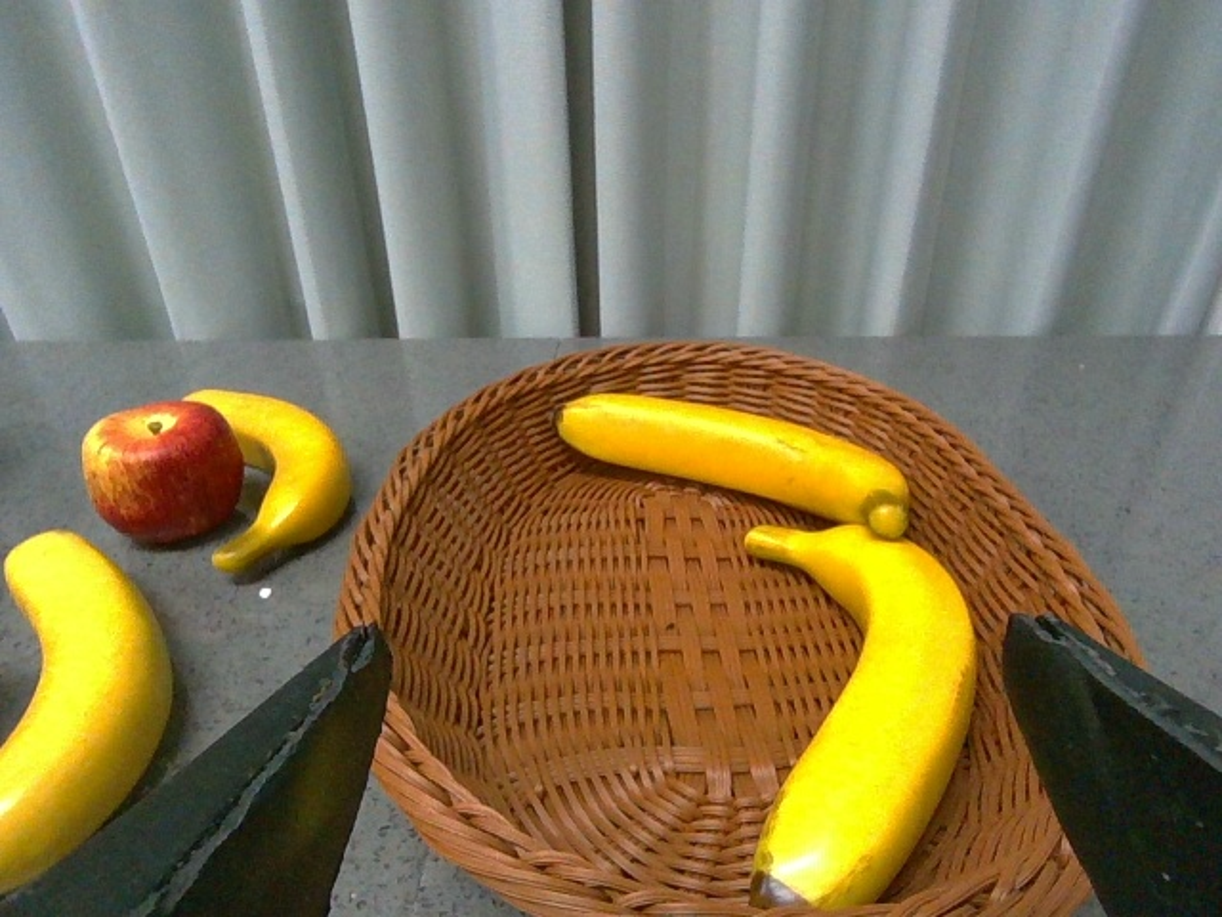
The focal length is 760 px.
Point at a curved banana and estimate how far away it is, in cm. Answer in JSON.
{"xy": [83, 744], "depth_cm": 23.7}
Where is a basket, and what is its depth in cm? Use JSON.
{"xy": [617, 682], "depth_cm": 28.9}
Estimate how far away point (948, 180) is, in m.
0.610
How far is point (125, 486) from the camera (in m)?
0.353
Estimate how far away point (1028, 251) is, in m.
0.628
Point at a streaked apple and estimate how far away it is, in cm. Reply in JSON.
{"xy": [163, 469], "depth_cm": 35.7}
